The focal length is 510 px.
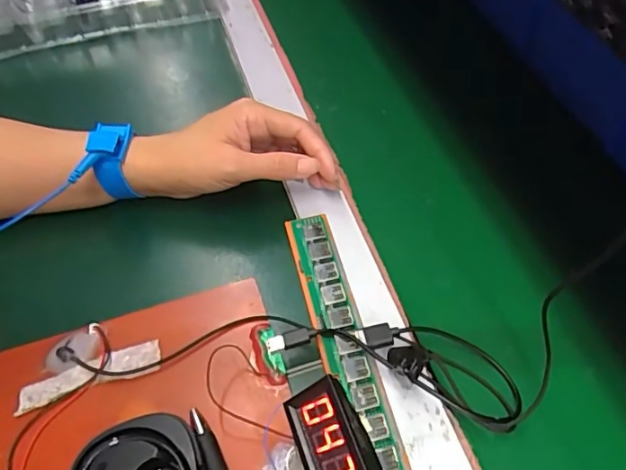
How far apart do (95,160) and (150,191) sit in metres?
0.04

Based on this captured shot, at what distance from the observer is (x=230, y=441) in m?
0.29

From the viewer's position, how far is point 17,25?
0.51 meters

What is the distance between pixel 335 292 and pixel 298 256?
0.149 feet

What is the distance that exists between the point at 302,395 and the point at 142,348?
0.12m

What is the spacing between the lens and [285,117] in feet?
1.21

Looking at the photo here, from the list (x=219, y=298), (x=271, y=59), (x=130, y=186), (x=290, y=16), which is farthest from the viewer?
(x=290, y=16)

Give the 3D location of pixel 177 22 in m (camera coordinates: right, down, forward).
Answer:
(-0.137, -0.221, 0.546)

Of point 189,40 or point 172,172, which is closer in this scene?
point 172,172

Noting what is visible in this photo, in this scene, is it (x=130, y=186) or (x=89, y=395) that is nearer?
(x=89, y=395)

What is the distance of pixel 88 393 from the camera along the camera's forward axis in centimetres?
30.1

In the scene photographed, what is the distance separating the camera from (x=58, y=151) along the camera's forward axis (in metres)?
0.38

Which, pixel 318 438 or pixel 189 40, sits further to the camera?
pixel 189 40

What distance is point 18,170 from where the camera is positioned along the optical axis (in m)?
0.38

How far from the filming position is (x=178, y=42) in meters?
0.56

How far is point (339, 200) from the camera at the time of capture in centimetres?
39.9

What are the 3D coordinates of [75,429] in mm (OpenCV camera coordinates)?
(-125, 104, 292)

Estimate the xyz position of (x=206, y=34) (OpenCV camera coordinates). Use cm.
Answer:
(-11.0, -21.3, 55.5)

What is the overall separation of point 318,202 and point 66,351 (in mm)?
194

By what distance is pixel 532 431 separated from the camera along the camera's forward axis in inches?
11.11

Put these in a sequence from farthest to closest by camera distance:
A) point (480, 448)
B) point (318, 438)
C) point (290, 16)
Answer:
1. point (290, 16)
2. point (480, 448)
3. point (318, 438)

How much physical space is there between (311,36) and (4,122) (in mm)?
448

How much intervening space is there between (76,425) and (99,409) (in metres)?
0.01
